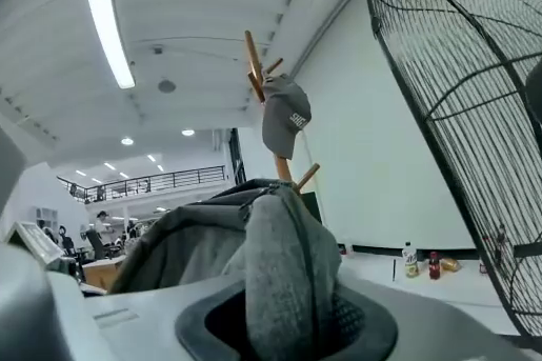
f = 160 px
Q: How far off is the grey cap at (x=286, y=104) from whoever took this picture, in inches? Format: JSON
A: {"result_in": 15}
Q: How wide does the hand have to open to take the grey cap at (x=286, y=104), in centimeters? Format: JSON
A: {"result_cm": 12}
